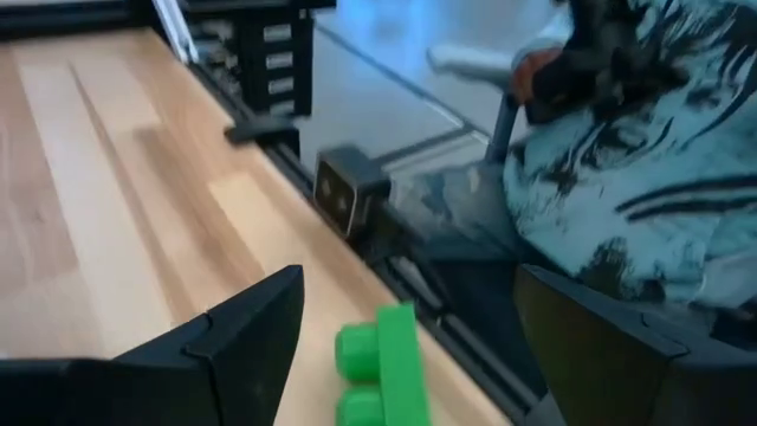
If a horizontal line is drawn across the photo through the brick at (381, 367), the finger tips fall above it.
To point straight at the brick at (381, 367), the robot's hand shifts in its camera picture down.
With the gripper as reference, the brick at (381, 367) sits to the left.
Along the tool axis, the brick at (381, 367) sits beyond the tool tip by 33 mm.
